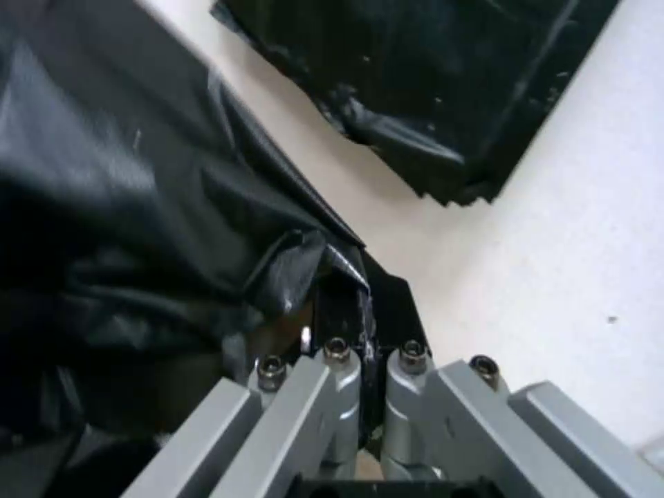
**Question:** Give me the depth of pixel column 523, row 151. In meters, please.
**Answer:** Roughly 0.23 m from the viewpoint.

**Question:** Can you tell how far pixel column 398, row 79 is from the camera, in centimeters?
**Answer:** It's about 22 cm away.

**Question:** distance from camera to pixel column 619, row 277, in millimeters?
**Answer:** Depth: 278 mm.

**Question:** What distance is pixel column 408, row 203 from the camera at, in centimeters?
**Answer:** It's about 35 cm away.

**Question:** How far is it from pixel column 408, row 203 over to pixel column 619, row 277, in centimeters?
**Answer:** I get 19 cm.

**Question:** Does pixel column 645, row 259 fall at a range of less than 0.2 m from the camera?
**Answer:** Nope.

